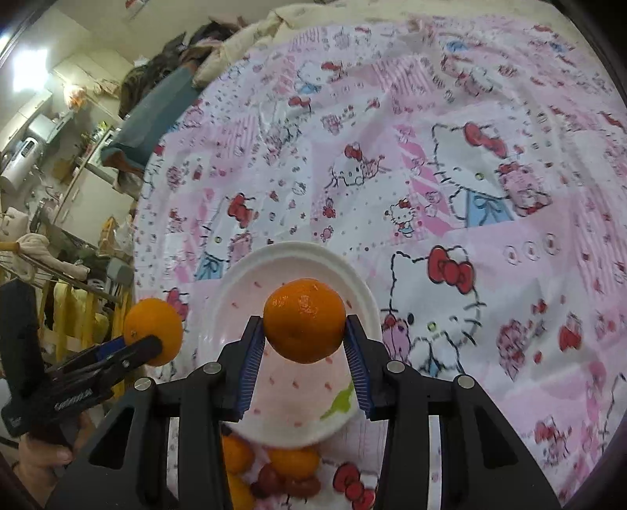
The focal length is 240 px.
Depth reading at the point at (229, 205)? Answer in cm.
Around 33.1 cm.
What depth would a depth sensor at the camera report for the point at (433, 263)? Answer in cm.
Around 18.0 cm.
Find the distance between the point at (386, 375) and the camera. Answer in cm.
Around 7.3 cm.
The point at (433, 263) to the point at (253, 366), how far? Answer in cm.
Around 16.0 cm.
